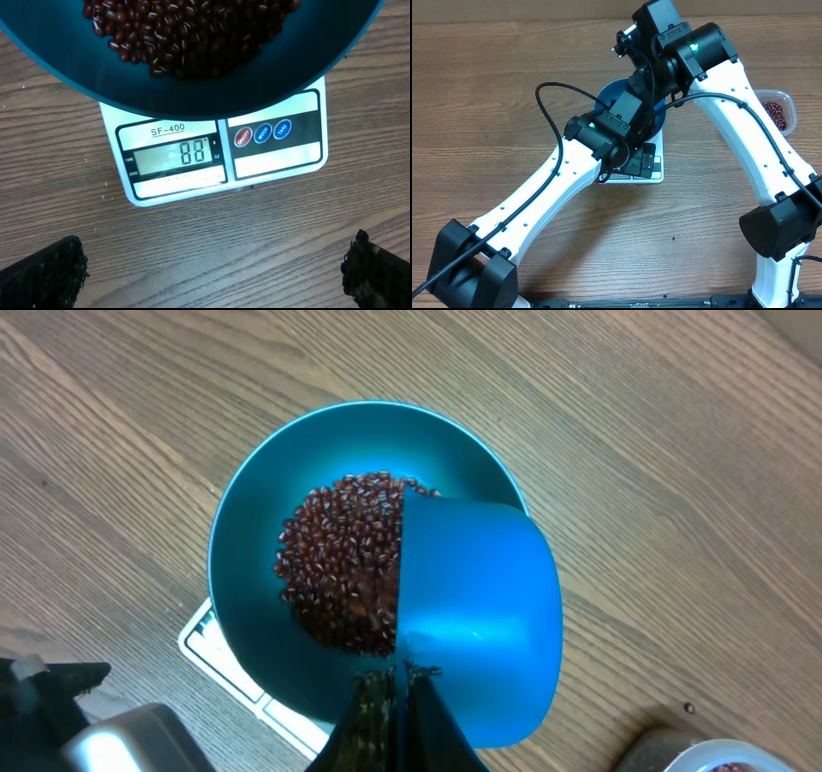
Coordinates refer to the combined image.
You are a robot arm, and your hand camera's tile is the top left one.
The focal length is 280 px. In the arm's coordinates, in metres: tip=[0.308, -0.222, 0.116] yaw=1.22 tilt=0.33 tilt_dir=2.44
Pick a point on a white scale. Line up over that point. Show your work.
White scale: pixel (276, 158)
Spot straight below the gripper: (202, 179)
Error right in the image: about 0.054 m
Error up in the image: about 0.015 m
Image right, in the arm's axes = (cos(yaw), sin(yaw)) = (cos(1.22), sin(1.22)) = (0.344, 0.939)
Image up, in the arm's axes = (-sin(yaw), cos(yaw)) = (-0.939, 0.344)
Move = error right * image right + error up * image up = 0.054 * (0.344, 0.939) + 0.015 * (-0.939, 0.344) = (0.004, 0.056) m
New position = tip + move = (0.308, -0.222) + (0.004, 0.056) = (0.312, -0.166) m
Distance to move = sqrt(0.004^2 + 0.056^2) = 0.056 m
Lined up to begin with (within 0.02 m)? 0.056 >= 0.02, so no
